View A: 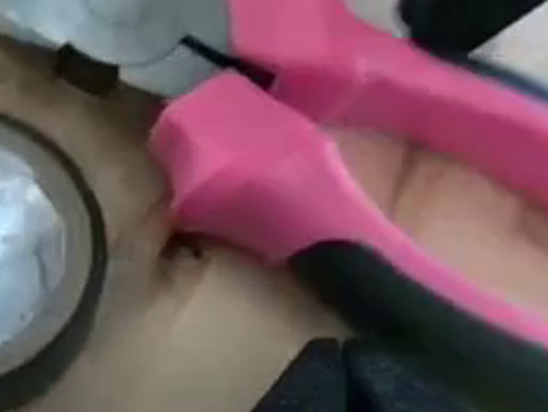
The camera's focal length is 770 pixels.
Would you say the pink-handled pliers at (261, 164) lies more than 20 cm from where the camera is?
No.

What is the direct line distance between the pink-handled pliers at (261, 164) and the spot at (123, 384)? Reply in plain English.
Close to 3.6 cm.

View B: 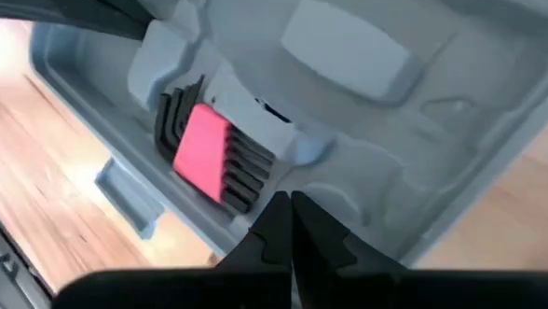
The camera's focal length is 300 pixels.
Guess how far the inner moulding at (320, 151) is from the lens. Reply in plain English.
The inner moulding at (320, 151) sits about 11.8 cm away.

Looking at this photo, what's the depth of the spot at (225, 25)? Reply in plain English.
Looks like 13.1 cm.

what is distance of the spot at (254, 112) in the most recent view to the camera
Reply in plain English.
About 12.1 cm from the camera.

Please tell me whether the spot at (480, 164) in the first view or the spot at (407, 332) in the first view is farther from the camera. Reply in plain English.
The spot at (480, 164) in the first view.

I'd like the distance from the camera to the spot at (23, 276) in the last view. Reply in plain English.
The camera is 24.2 cm from the spot at (23, 276) in the last view.

